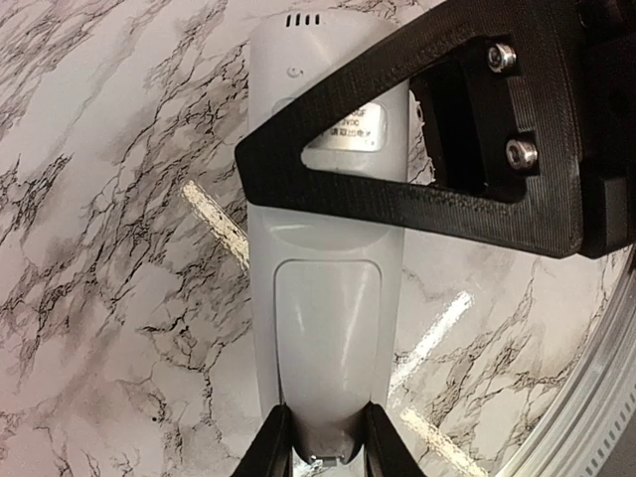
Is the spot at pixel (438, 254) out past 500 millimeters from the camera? No
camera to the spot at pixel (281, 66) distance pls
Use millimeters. Maybe 74 millimeters.
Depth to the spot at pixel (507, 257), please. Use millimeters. That's 212 millimeters.
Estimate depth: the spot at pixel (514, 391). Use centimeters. Maybe 20 centimeters.
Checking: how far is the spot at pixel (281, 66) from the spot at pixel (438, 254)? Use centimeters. It comes to 16 centimeters.
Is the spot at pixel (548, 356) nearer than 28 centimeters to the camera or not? Yes
